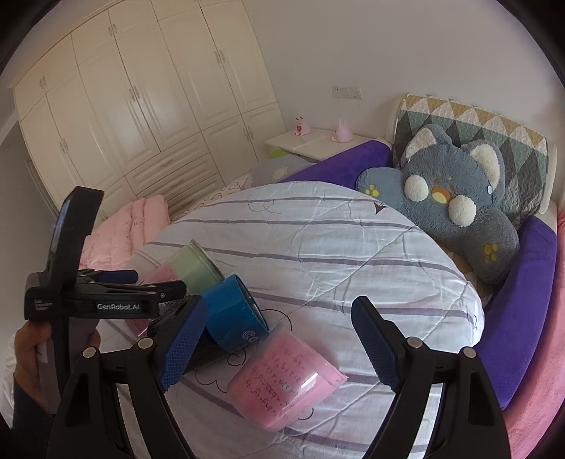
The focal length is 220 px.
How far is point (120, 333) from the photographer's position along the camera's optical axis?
247 mm

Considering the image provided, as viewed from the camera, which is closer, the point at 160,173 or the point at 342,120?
the point at 342,120

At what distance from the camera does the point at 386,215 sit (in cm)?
27.9

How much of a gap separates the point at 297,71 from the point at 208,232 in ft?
5.316

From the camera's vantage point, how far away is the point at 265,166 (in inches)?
50.76

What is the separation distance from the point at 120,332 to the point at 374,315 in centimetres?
34.5

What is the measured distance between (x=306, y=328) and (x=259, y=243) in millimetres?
152

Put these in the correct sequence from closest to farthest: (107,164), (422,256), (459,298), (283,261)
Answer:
(459,298), (422,256), (283,261), (107,164)

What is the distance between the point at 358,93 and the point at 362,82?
0.283 ft

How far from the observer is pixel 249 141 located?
6.283ft

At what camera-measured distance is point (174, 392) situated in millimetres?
170

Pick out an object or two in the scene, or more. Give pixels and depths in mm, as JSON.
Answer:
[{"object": "small pink cup", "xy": [286, 385], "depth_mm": 117}, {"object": "grey plush bear", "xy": [455, 198], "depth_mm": 474}, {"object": "nightstand", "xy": [317, 141], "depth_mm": 1310}, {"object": "white wardrobe", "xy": [141, 106], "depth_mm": 1288}]

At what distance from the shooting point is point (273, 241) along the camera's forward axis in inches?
12.07

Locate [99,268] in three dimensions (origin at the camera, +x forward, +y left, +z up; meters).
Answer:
(0.776, 0.861, -0.124)

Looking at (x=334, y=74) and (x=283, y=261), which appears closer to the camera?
(x=283, y=261)

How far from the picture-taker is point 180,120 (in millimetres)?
1524

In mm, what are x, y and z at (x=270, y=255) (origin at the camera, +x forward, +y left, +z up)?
(289, 11, -17)

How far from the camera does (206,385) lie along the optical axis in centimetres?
17.3
